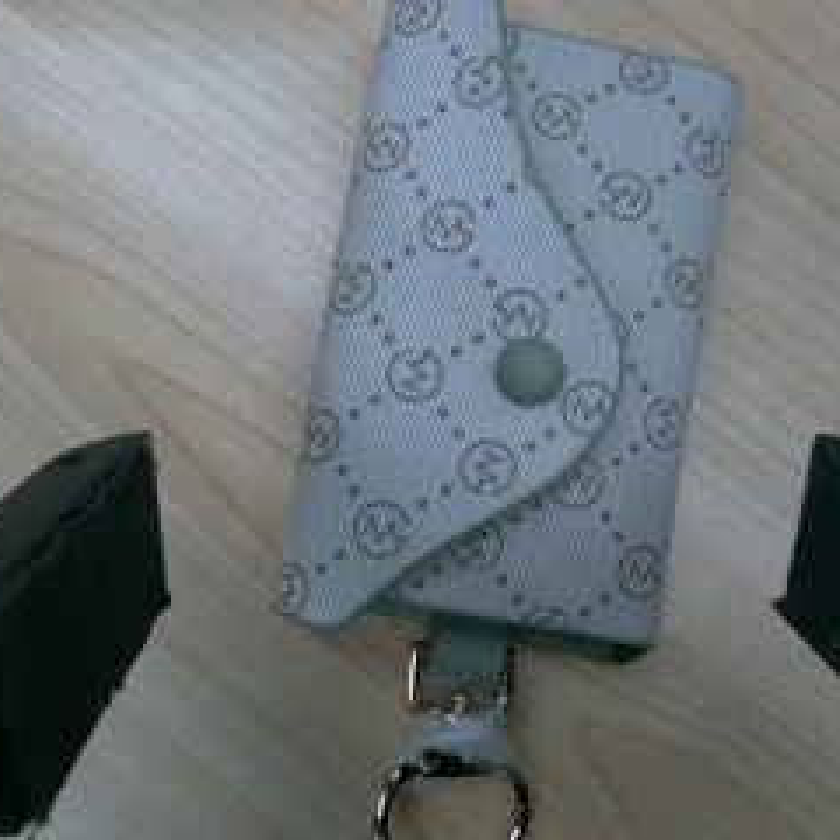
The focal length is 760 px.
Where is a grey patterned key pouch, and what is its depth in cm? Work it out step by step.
Location: (505, 351)
Endpoints: (325, 301), (696, 358)
Apparent size = sqrt((696 - 325)^2 + (358 - 301)^2) = 375 px
Actual size ≈ 6.2 cm
Distance from the camera = focal length * actual size / apparent size = 760 * 6.2 / 375 = 12.6 cm
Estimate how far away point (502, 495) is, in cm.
11.4
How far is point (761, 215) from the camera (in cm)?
14.7
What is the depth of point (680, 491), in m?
0.142
